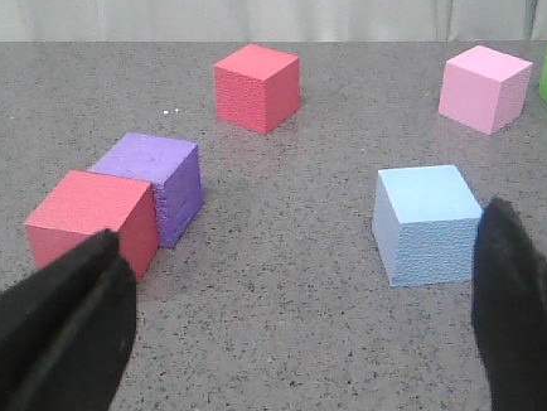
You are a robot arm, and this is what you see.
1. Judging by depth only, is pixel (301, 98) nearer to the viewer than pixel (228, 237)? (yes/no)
no
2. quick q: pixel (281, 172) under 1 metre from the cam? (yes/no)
yes
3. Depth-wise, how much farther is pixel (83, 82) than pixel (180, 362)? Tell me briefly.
From the camera, pixel (83, 82) is more distant than pixel (180, 362) by 0.299 metres.
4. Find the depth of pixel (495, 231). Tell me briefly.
Pixel (495, 231) has a depth from the camera of 0.105 metres.
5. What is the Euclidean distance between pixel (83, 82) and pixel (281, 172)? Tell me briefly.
distance from pixel (83, 82) to pixel (281, 172) is roughly 0.281 metres
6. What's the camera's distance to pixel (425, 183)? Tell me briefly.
The estimated depth of pixel (425, 183) from the camera is 0.434 metres.
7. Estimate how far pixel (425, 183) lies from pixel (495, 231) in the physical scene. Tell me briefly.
As the crow flies, pixel (495, 231) to pixel (425, 183) is 0.337 metres.
